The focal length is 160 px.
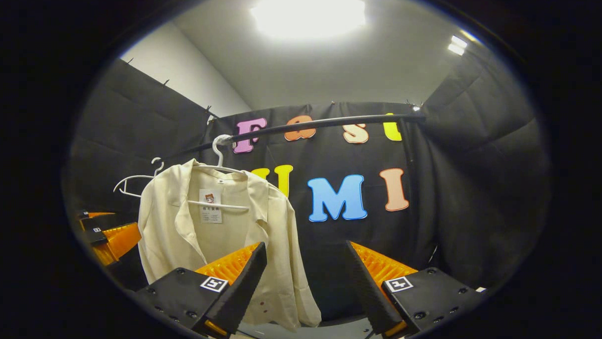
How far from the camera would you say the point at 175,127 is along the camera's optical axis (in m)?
0.919

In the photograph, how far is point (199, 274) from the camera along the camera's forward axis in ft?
0.207

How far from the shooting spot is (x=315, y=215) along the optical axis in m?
0.896

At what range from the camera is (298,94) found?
8.676ft

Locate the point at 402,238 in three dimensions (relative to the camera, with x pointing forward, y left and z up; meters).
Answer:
(0.726, -0.607, -0.464)

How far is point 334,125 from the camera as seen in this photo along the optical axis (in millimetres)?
301

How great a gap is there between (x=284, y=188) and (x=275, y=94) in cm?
243.5

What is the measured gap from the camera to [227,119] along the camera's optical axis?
1.333 m

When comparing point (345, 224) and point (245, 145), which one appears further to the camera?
point (245, 145)

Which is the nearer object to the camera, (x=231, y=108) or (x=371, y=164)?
(x=371, y=164)

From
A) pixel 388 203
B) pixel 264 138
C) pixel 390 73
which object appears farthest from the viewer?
pixel 390 73

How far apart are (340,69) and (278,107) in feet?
5.117

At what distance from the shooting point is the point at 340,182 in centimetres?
94.0

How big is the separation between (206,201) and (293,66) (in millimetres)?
2539

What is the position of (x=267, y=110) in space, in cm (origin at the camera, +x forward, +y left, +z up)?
(129.6, 29.7, 58.7)

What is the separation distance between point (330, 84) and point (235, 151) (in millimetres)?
2121

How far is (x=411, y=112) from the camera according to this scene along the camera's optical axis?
3.345ft

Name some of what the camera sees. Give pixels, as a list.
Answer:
- empty hanger (134, 182)
- grey floor strip (295, 334)
